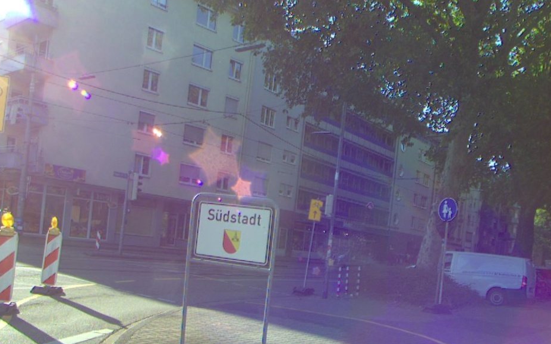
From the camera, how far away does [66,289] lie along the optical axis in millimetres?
12485

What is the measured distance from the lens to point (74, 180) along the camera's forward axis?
113 ft

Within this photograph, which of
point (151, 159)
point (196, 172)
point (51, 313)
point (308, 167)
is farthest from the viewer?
point (308, 167)

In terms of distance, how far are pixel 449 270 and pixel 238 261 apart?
17.2 metres

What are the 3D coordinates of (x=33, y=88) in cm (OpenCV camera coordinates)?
(-1277, -416, 3185)

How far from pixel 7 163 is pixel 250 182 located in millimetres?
18539

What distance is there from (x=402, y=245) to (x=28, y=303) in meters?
63.8

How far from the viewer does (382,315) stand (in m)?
13.8

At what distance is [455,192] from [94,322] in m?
14.2

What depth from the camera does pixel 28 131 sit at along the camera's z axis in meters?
31.6

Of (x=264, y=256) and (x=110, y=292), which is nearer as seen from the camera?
(x=264, y=256)

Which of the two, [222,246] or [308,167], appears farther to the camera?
[308,167]

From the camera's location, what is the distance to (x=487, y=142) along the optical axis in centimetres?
1657

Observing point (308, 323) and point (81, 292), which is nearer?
point (308, 323)

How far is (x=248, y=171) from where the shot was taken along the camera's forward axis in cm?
4645

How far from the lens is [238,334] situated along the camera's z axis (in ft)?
27.8

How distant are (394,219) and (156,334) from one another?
219 ft

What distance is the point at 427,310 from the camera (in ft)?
55.1

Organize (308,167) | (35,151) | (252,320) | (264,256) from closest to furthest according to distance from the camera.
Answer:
(264,256) < (252,320) < (35,151) < (308,167)

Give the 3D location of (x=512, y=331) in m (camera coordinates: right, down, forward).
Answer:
(5.23, 3.39, 12.60)

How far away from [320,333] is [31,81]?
31.6 m

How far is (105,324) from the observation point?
868 centimetres

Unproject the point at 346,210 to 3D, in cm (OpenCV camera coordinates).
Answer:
(768, 396, 6294)
